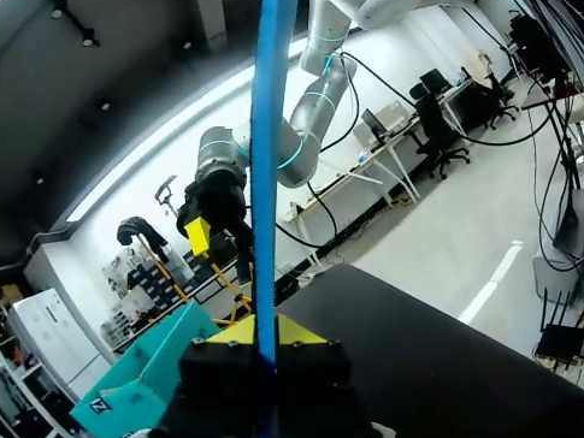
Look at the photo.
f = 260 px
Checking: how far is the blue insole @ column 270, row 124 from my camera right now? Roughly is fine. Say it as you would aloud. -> seven centimetres
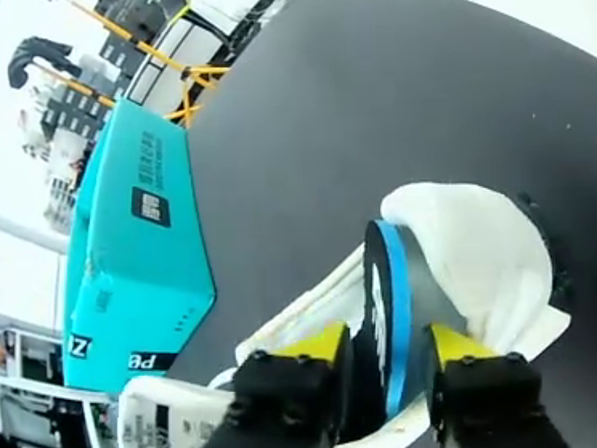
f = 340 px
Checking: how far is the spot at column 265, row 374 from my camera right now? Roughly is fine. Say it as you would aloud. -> nine centimetres
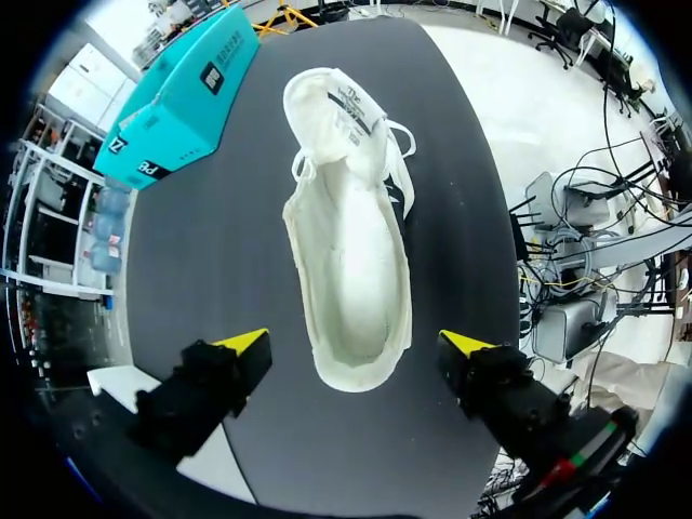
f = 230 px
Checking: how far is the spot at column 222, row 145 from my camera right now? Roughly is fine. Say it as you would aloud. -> thirty-one centimetres
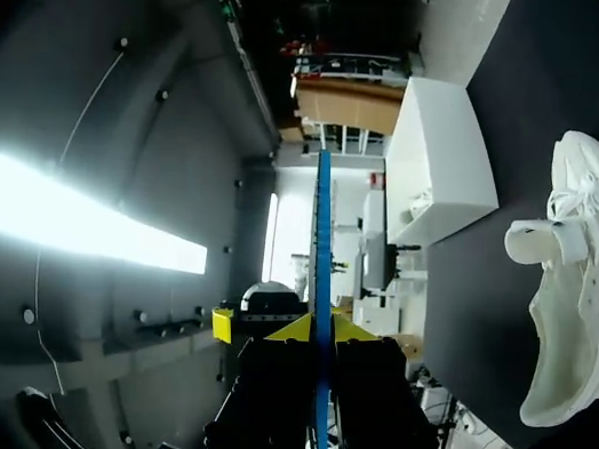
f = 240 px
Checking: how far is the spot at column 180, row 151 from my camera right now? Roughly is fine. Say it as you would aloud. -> two hundred ninety-two centimetres
